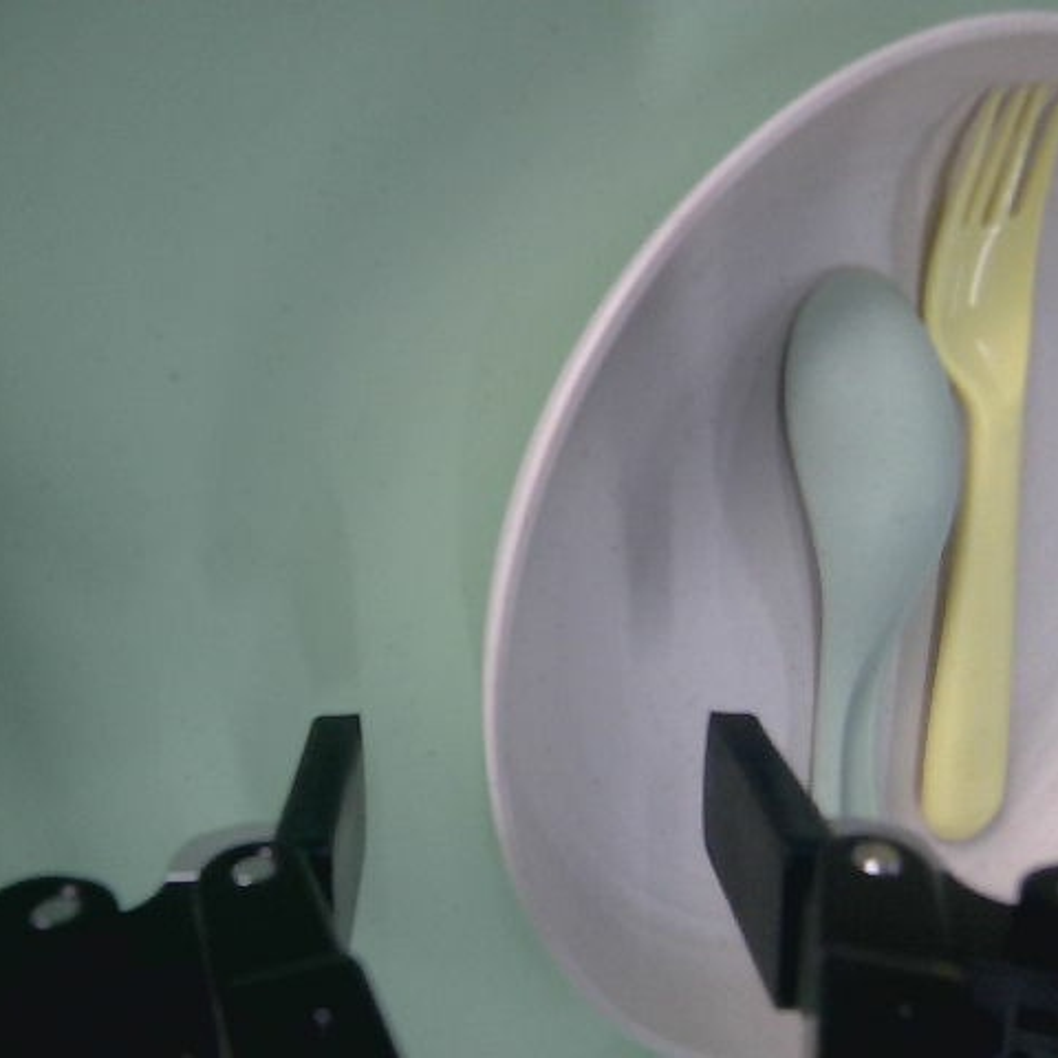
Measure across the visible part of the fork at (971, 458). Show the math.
Actual span: about 15.7 cm
Edge pixels: (935, 833), (1008, 89)
Span in the image = sqrt((1008 - 935)^2 + (833 - 89)^2) = 748 px
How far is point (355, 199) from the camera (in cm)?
15.6
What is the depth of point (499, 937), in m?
0.203
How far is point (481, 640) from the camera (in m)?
0.184
